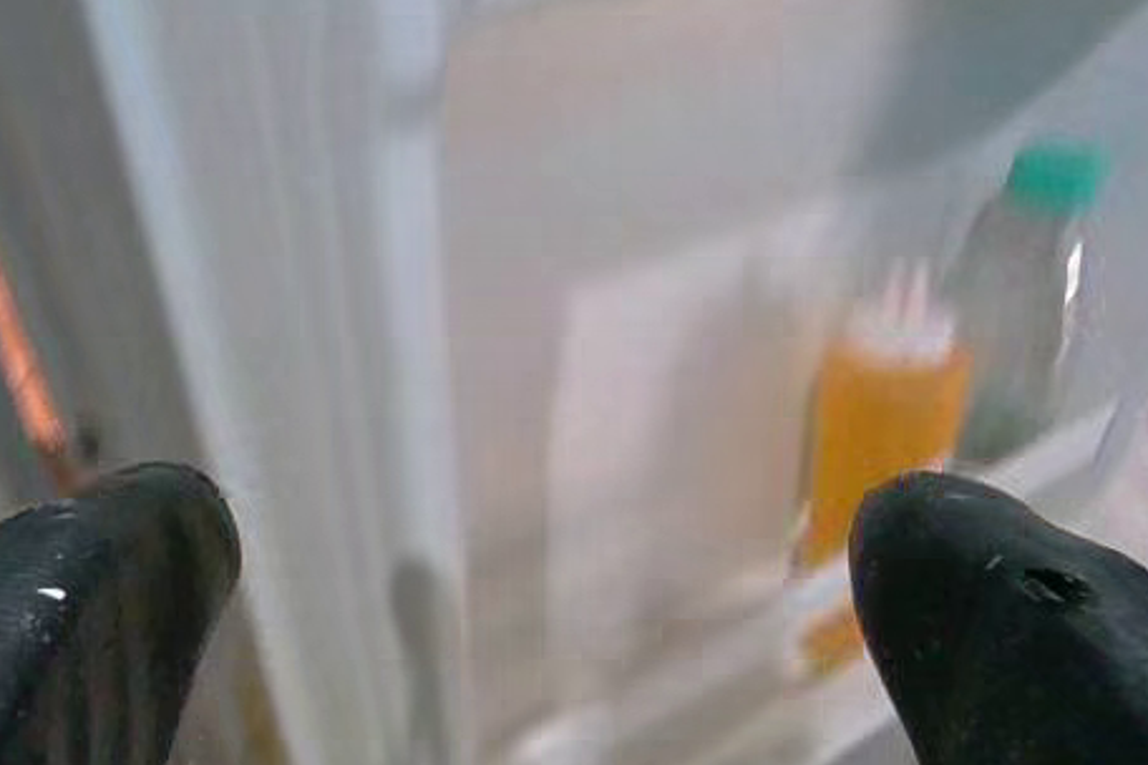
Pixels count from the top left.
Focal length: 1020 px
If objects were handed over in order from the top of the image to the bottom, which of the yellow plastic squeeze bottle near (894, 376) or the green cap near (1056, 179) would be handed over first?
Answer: the green cap
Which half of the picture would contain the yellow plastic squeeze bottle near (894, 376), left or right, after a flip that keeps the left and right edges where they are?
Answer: right
